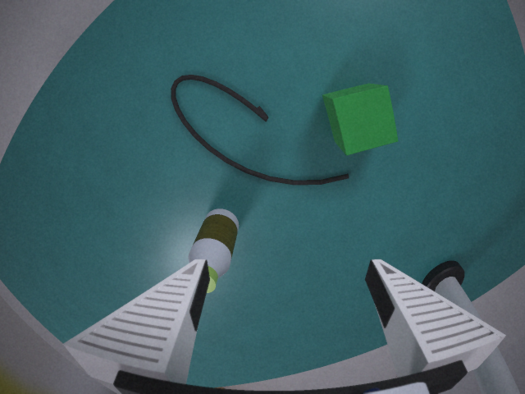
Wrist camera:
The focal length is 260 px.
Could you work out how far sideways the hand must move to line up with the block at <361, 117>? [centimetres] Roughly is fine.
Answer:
That's 8cm to the right.
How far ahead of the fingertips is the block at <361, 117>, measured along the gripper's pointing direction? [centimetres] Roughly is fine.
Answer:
15cm forward.
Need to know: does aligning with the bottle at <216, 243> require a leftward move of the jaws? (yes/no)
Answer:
Yes
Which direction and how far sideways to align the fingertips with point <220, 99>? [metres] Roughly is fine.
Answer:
0.07m to the left to line up with point <220, 99>.
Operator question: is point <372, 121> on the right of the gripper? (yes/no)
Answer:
Yes
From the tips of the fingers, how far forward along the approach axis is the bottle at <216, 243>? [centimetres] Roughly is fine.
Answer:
The bottle at <216, 243> is 14cm ahead.
